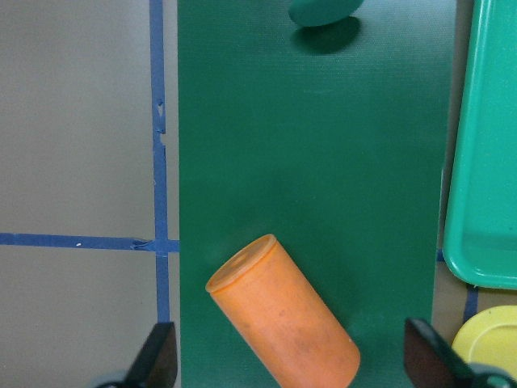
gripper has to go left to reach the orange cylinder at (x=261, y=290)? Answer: Yes.
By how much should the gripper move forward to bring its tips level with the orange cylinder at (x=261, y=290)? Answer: 2.0 cm.
